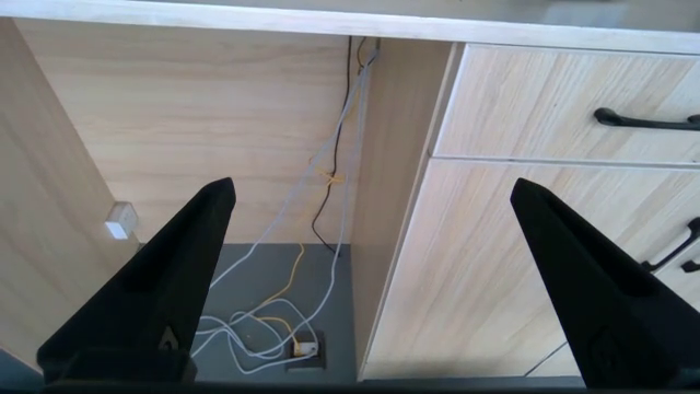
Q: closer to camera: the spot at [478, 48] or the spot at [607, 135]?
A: the spot at [478, 48]
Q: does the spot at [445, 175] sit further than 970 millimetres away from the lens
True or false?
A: false
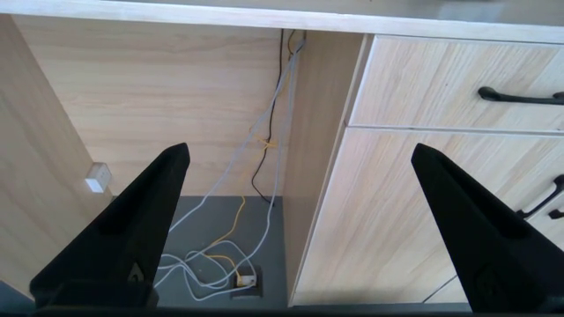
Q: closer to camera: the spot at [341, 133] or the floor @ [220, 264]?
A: the spot at [341, 133]
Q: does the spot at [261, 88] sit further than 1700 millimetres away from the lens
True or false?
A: false
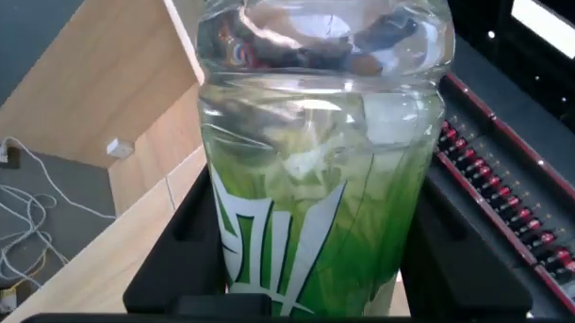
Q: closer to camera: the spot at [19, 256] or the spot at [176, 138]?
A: the spot at [19, 256]
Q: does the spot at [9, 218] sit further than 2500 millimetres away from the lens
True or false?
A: false
